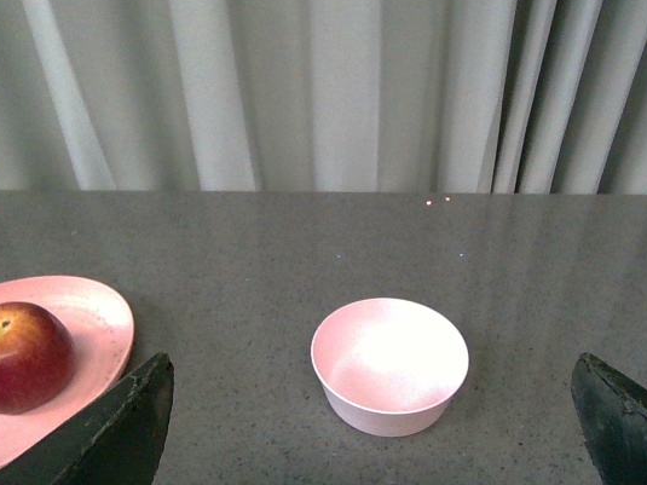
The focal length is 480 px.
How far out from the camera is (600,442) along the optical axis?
0.088 m

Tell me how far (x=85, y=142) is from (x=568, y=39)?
658mm

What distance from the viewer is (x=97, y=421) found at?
7.6 cm

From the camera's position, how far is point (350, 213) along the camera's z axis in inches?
26.65

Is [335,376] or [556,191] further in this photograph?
[556,191]

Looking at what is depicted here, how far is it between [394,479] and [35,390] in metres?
0.278

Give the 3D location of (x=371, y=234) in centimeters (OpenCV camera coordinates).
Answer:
(6.3, -1.1, 62.4)

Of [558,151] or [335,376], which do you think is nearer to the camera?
[335,376]

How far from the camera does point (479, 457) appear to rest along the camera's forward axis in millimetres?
342

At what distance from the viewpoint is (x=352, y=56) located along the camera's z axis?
0.610 meters

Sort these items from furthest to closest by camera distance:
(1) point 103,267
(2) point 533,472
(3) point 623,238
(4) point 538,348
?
1. (3) point 623,238
2. (1) point 103,267
3. (4) point 538,348
4. (2) point 533,472

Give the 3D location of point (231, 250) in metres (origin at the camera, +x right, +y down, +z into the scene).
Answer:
(-0.112, 0.011, 0.591)

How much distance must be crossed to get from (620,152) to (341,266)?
45.5cm

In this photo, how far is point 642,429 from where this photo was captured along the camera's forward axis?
0.077 metres

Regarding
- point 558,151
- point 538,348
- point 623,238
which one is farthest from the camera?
point 558,151

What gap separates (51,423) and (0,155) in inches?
21.28

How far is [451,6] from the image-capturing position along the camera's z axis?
58.6cm

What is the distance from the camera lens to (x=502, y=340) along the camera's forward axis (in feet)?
1.470

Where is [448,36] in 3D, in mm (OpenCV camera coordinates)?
(157, -258, 608)

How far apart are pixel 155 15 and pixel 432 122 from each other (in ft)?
1.286

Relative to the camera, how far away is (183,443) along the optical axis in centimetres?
35.6

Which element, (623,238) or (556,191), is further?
(556,191)

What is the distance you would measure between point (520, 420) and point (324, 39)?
0.485 m
